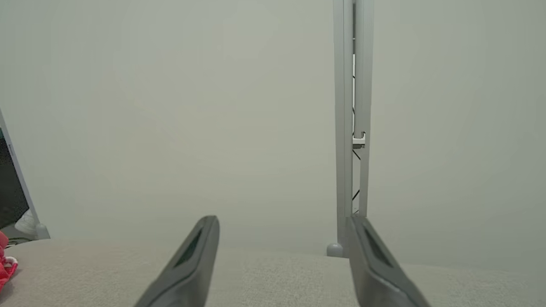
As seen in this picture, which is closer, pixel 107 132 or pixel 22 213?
pixel 107 132

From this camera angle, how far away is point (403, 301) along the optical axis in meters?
0.070

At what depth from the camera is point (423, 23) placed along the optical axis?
1.891 feet

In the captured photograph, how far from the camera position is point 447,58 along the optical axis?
0.573 m

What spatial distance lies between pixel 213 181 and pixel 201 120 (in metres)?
0.145

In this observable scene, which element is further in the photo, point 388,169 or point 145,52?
point 145,52

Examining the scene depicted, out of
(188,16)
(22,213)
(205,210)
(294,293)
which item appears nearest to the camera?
(294,293)

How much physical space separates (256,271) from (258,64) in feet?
1.428

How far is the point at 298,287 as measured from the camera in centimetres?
34.9

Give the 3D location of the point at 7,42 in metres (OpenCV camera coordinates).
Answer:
(-0.694, -0.291, 0.847)

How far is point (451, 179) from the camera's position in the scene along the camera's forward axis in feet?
1.986

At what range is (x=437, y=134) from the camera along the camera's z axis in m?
0.600

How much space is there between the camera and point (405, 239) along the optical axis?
2.154 feet

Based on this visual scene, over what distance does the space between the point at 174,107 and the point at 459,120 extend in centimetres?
60.0

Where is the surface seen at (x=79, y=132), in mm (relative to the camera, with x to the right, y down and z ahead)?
(-516, -54, 844)

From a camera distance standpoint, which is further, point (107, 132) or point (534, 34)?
point (107, 132)

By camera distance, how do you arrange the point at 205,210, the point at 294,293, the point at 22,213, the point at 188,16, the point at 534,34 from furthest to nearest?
the point at 22,213 > the point at 205,210 > the point at 188,16 > the point at 534,34 > the point at 294,293

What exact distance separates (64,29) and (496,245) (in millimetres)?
1081

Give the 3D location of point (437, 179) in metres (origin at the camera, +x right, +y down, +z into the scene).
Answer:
(0.328, 0.051, 0.614)

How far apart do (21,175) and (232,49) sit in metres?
0.783

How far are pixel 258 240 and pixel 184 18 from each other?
0.519 m

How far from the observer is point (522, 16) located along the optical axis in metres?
0.527

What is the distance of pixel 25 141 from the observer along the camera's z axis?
2.975 feet
